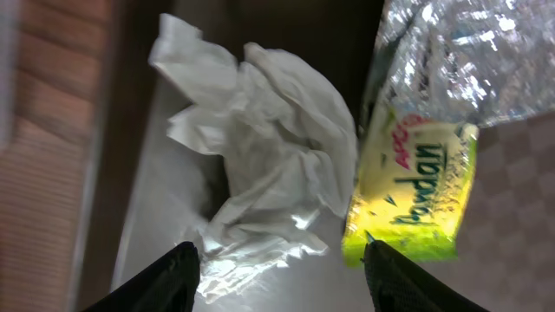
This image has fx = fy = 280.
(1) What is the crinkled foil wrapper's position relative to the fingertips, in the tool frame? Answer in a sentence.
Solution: For the jaws to reach the crinkled foil wrapper, they need to travel 6.9 cm to the right, 5.6 cm up and 3.7 cm forward.
